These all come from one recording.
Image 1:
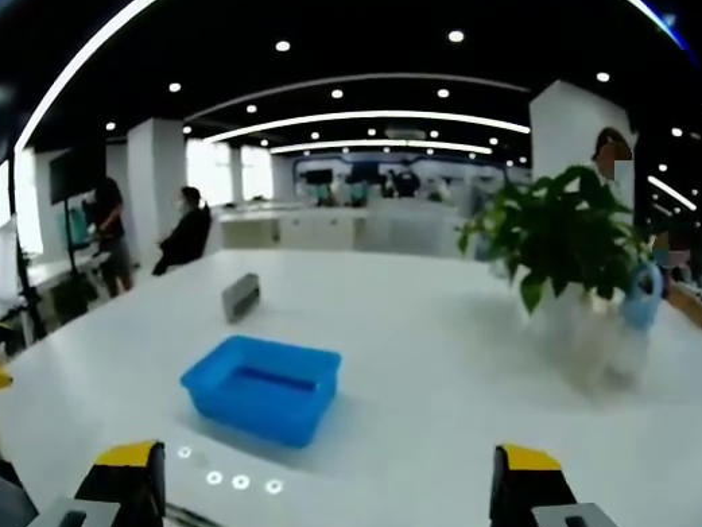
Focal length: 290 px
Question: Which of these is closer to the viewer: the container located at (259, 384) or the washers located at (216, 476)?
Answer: the washers

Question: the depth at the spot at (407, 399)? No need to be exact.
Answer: 33 centimeters

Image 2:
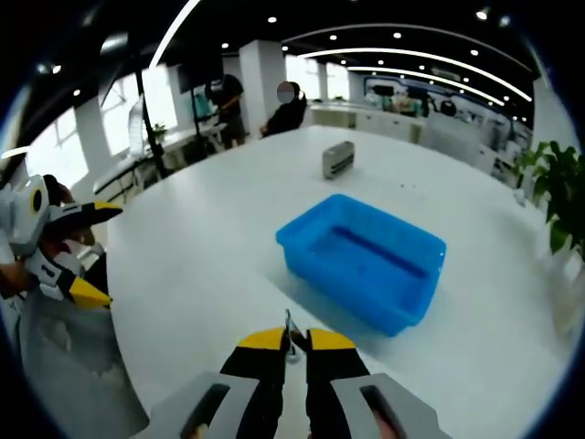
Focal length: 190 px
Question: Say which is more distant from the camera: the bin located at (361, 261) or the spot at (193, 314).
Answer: the bin located at (361, 261)

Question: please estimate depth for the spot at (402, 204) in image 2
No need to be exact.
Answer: 34 centimeters

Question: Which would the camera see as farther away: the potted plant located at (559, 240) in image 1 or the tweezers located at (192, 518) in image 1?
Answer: the potted plant

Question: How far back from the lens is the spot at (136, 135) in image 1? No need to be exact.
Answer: 292 centimeters

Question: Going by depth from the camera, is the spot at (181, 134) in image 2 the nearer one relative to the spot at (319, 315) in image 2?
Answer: no

